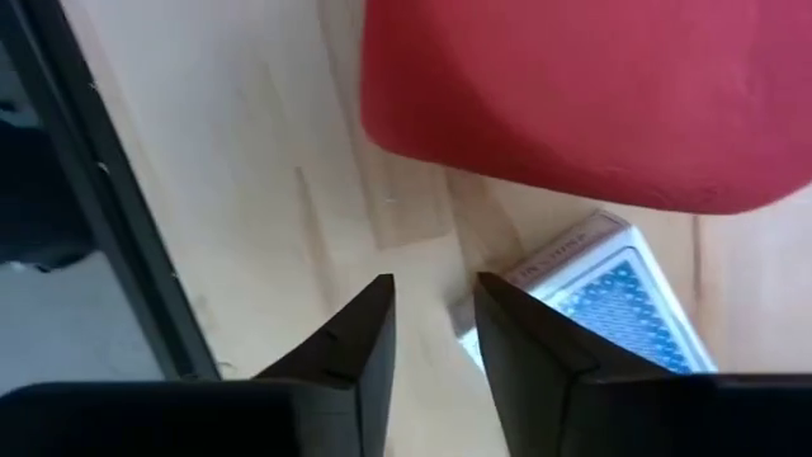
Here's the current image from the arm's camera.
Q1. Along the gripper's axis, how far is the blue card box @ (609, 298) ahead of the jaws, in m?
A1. 0.017 m

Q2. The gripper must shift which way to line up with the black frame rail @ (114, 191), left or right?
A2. Left

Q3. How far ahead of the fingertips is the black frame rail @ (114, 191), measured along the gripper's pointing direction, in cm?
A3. 3.5 cm

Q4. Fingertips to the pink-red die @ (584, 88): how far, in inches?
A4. 2.7 in

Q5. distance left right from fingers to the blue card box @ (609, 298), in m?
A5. 0.054 m to the right

